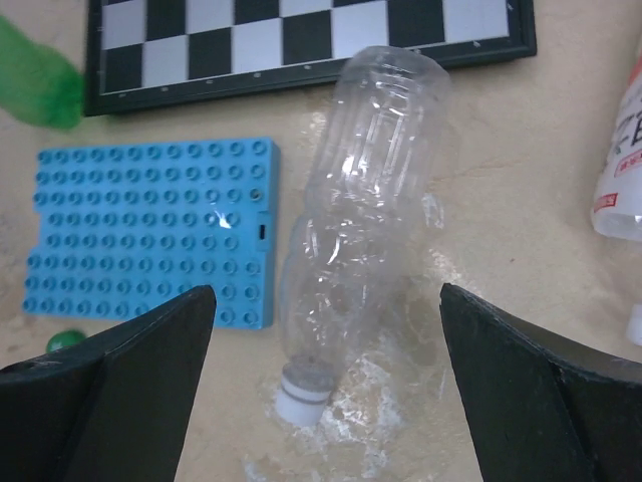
The camera is separated from the spot at (92, 450) by 7.5 cm.
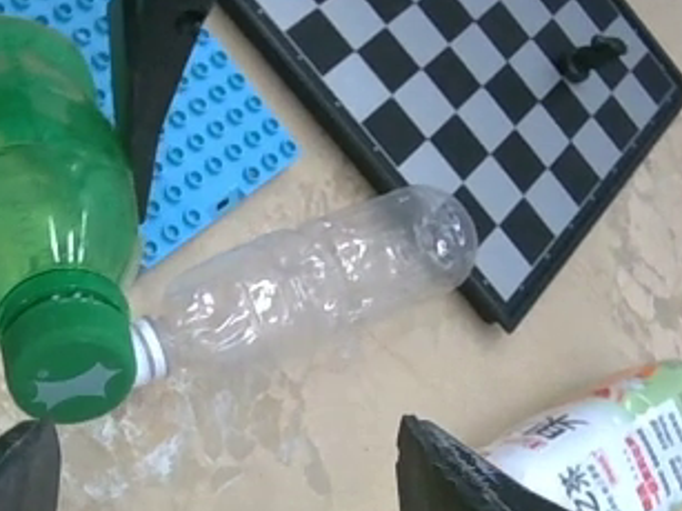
The camera is separated from the spot at (183, 292) by 41.8 cm.
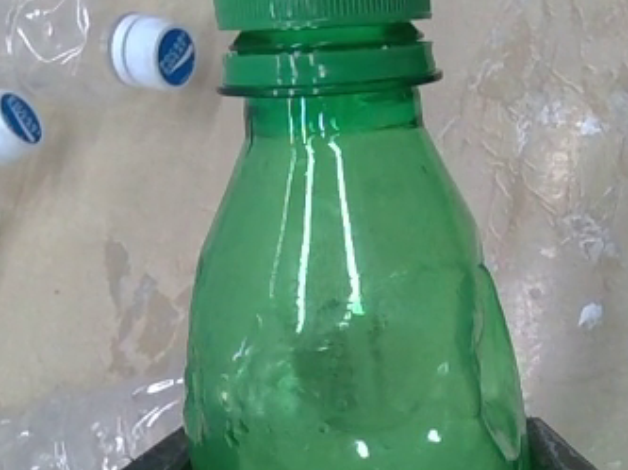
The camera is separated from the spot at (487, 325) by 10.4 cm.
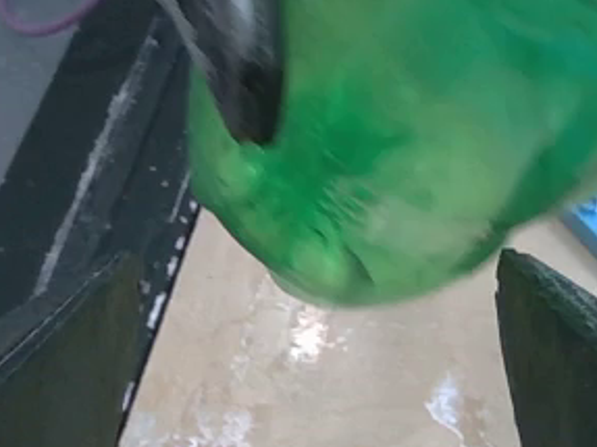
The camera is separated from the spot at (75, 231) by 42.3 cm.
